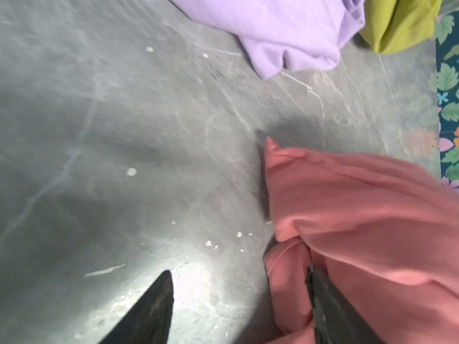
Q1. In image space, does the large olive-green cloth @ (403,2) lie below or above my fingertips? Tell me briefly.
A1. In the image, the large olive-green cloth @ (403,2) is above the fingertips.

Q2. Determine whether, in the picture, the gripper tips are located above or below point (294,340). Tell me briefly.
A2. The gripper tips appear above point (294,340) in the picture.

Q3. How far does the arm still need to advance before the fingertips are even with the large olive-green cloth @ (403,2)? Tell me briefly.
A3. The large olive-green cloth is 0.216 m ahead.

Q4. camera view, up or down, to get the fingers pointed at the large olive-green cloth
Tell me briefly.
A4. Up in the wrist-cam view.

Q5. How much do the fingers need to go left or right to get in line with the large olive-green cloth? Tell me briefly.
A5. Close to 0.178 m right.

